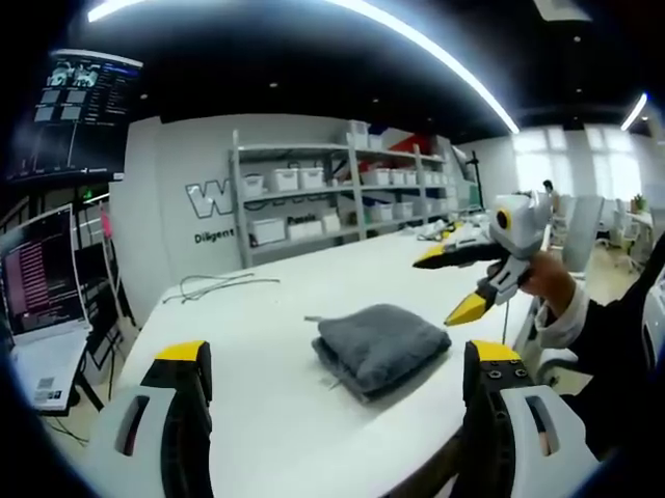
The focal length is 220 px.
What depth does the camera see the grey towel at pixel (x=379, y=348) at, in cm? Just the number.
29.8
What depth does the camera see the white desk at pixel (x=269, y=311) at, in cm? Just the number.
59.7
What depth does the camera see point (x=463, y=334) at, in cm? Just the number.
34.7
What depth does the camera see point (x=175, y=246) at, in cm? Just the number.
244.4
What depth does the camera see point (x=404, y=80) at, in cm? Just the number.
268.9
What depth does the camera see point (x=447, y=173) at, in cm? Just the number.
502.1
